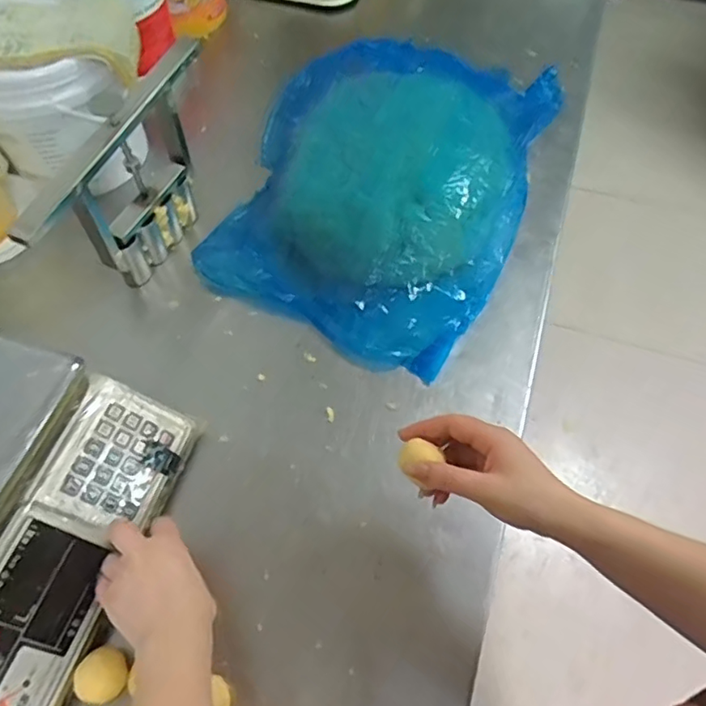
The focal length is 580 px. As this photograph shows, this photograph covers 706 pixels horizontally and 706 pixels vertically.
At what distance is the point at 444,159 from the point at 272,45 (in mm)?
503

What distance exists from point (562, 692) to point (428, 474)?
106.5cm

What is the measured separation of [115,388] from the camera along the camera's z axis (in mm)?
580

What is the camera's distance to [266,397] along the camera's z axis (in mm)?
666

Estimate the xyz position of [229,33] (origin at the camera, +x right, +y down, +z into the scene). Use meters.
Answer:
(-0.224, -0.579, 1.042)

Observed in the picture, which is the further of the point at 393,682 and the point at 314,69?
the point at 314,69

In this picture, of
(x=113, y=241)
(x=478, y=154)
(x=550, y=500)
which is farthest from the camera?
(x=478, y=154)

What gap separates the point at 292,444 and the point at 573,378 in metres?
1.157

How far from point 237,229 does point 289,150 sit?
135 mm

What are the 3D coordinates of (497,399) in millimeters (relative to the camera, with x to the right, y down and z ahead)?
(166, 54, 661)

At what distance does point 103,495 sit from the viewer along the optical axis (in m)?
0.550

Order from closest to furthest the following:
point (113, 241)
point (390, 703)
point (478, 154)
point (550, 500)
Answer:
point (550, 500) → point (390, 703) → point (113, 241) → point (478, 154)

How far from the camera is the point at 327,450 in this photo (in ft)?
2.079

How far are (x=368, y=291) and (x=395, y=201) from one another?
0.371ft

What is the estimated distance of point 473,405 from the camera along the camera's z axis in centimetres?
66.4

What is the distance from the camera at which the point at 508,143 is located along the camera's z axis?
80.8cm

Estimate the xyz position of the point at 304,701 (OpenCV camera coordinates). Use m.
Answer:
(-0.043, 0.312, 0.515)

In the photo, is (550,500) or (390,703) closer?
(550,500)

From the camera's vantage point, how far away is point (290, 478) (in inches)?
24.43

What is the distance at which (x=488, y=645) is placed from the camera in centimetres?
126.4

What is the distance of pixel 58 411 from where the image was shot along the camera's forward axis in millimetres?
542

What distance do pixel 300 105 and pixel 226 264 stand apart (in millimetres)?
265
